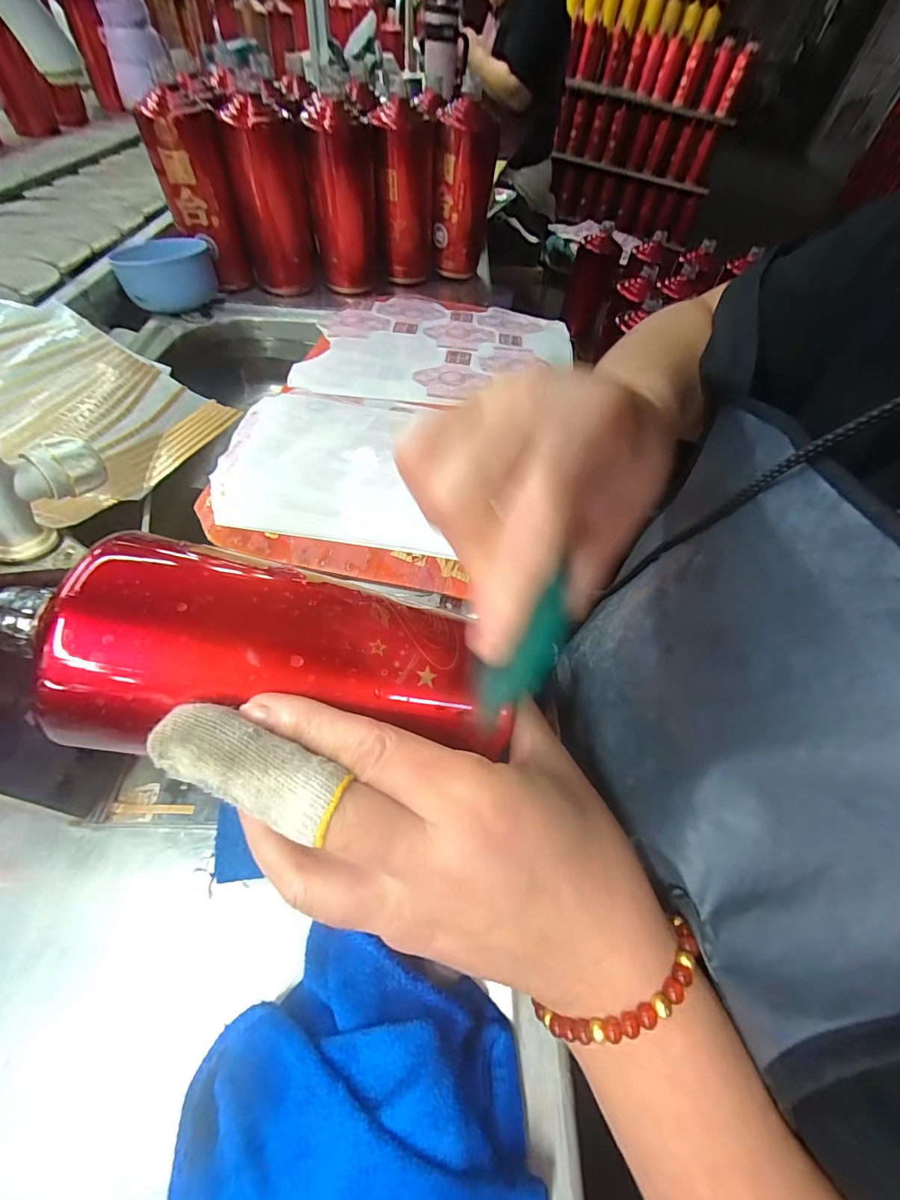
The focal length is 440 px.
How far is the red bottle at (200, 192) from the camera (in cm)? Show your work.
Edge pixels: (163, 97), (228, 291)
Actual size ~ 23.7 cm
Size in the image = sqrt((228 - 163)**2 + (291 - 97)**2) = 205 px
Depth = focal length * actual size / size in the image = 440 * 23.7 / 205 = 50.9 cm
